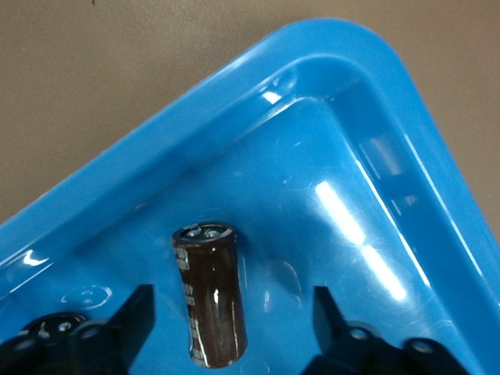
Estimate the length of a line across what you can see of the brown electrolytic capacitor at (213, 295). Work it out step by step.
Real size ≈ 2.4 cm
Opposite edges: (186, 298), (240, 293)
Apparent size = sqrt((240 - 186)^2 + (298 - 293)^2) = 54 px
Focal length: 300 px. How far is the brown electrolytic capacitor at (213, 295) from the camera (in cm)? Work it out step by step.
Distance from the camera = focal length * real size / apparent size = 300 * 2.4 / 54 = 13.3 cm
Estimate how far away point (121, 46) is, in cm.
13.8
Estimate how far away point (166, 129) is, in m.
0.114
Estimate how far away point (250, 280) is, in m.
0.159
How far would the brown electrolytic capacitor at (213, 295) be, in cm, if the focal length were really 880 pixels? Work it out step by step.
Distance from the camera = focal length * real size / apparent size = 880 * 2.4 / 54 = 39.1 cm
